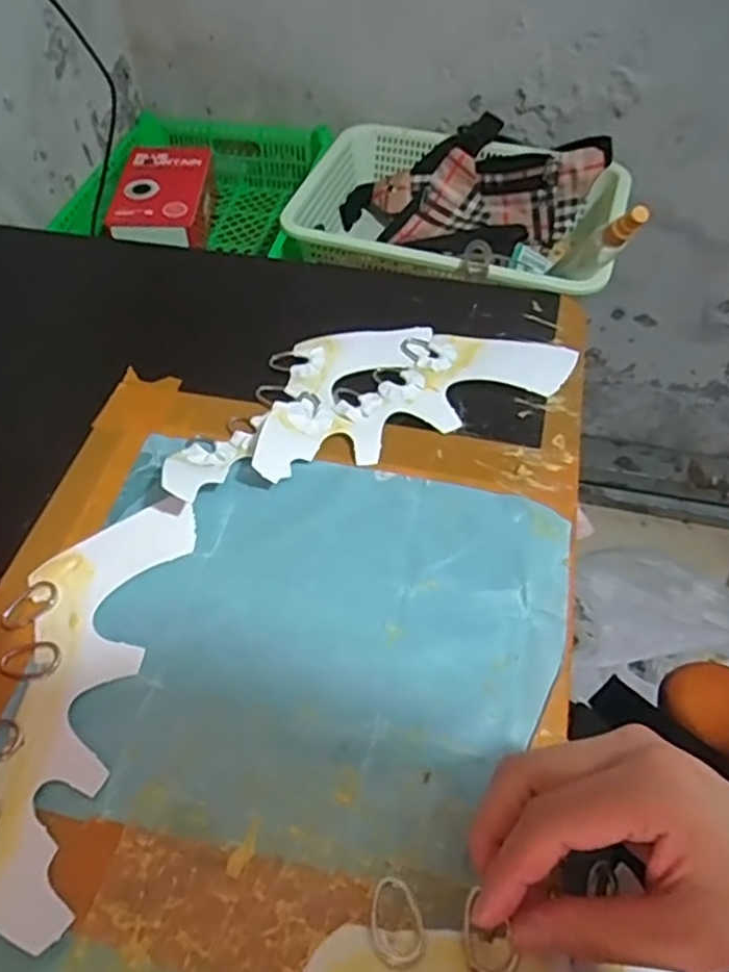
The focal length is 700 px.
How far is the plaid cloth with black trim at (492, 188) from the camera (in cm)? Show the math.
Endpoints: (354, 188), (573, 230)
Actual size ≈ 29.0 cm
Apparent size = √((573 − 354)² + (230 − 188)²) = 223 px
Distance = focal length × actual size ÷ apparent size = 700 × 29.0 ÷ 223 = 91.0 cm
